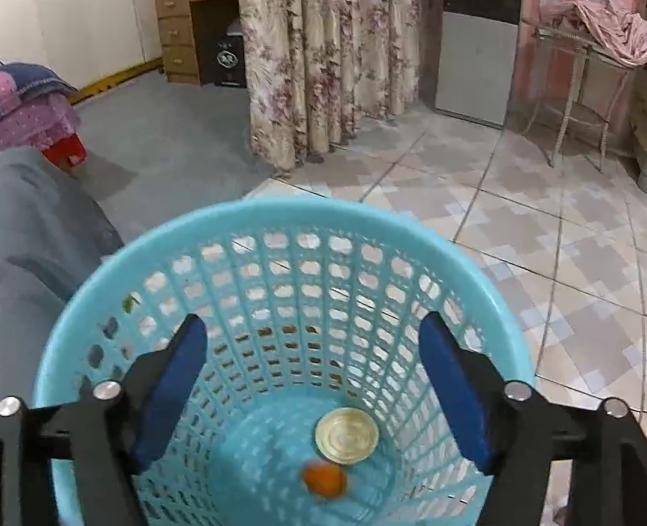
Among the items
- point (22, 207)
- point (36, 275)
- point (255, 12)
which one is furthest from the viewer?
point (255, 12)

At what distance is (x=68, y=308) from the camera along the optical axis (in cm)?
17.8

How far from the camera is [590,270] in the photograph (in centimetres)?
84.2

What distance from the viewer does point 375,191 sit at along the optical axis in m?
1.131

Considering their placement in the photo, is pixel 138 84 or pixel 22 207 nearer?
pixel 22 207

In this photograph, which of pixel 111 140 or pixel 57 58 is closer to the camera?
pixel 111 140

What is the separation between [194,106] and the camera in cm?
175.7

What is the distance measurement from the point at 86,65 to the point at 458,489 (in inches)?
117.27

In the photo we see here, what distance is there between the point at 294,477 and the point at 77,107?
2.762m

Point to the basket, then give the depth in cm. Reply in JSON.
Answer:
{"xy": [285, 215], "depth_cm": 25.1}

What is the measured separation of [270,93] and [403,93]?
67.4cm

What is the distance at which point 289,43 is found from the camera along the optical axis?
35.96 inches

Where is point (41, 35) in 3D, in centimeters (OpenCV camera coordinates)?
(-191.3, -146.0, 158.0)

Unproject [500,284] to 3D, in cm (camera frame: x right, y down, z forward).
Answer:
(43.2, 6.3, 83.5)

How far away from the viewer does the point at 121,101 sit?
1994 mm

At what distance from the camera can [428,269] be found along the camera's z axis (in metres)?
0.220

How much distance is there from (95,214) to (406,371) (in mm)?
507

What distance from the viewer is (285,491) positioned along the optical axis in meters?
0.311
